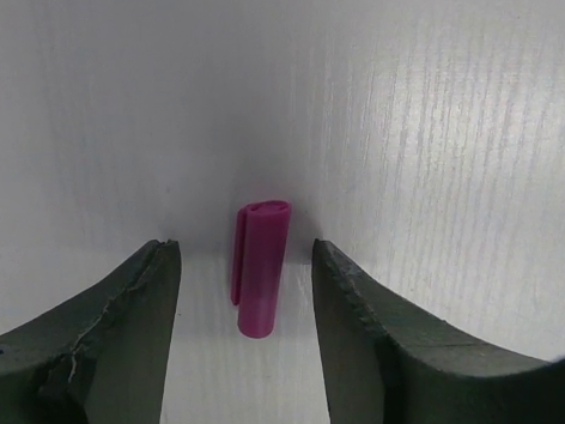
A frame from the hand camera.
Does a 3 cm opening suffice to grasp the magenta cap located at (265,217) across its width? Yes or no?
yes

